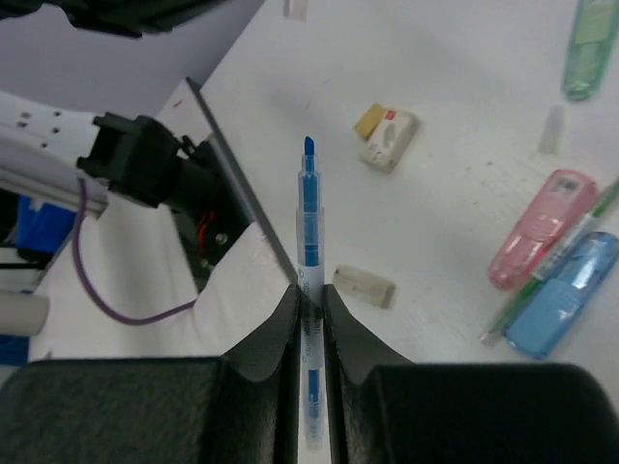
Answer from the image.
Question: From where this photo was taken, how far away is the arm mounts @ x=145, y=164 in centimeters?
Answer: 39.6

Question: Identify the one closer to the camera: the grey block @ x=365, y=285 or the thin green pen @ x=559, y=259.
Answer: thin green pen

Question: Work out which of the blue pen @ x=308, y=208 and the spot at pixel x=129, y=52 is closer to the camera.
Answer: blue pen @ x=308, y=208

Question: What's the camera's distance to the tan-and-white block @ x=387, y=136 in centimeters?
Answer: 33.2

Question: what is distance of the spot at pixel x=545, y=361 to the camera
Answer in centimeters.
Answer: 22.3

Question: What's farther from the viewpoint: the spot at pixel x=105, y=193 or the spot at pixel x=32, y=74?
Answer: spot at pixel x=105, y=193

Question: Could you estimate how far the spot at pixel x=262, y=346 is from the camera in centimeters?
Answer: 8.6

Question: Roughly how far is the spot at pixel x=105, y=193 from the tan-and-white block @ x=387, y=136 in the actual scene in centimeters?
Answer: 61.5

